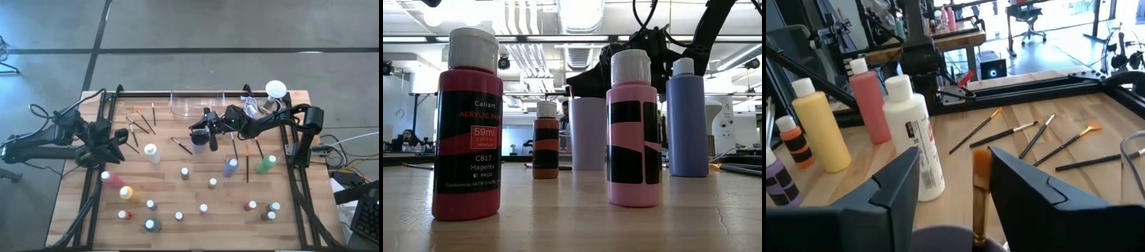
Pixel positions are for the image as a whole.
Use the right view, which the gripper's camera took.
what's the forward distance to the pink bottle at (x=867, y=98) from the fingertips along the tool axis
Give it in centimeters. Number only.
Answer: 32.3
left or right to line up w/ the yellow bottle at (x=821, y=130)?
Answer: left
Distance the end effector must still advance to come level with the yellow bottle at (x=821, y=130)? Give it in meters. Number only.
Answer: 0.251
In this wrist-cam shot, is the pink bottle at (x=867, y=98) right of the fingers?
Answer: No
